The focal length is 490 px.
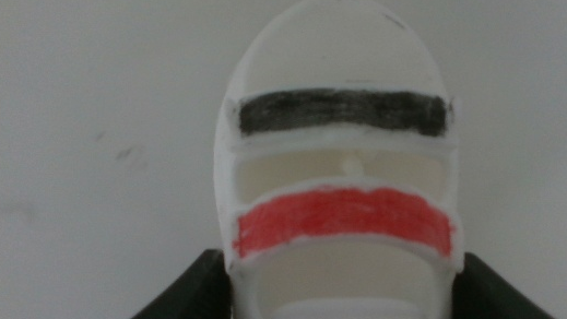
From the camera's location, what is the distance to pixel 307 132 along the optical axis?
0.294 ft

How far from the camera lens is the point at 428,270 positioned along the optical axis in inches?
3.68

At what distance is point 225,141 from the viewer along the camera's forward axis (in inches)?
3.85

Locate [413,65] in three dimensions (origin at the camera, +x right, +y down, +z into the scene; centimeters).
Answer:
(2.6, -1.9, 10.0)

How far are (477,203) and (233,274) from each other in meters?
0.084

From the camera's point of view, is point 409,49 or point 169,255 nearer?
point 409,49

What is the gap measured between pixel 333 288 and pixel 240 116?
3.6cm

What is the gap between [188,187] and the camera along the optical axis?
0.460 feet

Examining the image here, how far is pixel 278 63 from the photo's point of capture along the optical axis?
0.098 meters

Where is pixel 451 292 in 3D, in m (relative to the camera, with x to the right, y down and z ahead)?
(0.037, 0.029, 0.107)

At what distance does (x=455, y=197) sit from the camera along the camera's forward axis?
0.466ft

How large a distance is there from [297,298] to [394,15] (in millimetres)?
82

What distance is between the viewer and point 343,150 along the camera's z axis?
3.57 inches

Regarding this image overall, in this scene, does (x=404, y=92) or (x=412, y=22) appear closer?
(x=404, y=92)

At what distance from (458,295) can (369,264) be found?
28 millimetres

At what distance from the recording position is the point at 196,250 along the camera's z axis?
140 mm

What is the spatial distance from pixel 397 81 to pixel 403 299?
0.041m

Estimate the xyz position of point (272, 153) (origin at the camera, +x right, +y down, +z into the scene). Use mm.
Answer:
(-2, -1, 91)

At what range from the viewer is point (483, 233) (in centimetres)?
14.4

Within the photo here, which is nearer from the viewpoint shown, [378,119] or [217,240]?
[378,119]

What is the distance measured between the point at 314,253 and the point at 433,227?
0.077 ft
